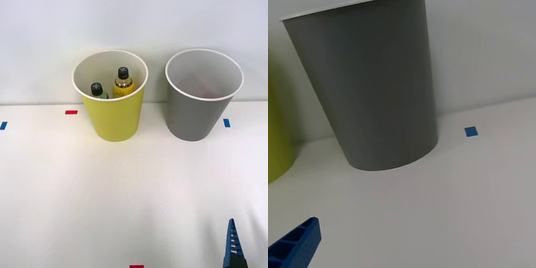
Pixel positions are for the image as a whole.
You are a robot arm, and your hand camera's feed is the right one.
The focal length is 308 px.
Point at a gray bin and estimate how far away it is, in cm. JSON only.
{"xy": [376, 87], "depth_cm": 39.3}
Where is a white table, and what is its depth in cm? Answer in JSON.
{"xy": [482, 212], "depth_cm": 32.9}
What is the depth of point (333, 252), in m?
0.31
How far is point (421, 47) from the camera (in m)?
0.42
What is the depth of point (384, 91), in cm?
40.0
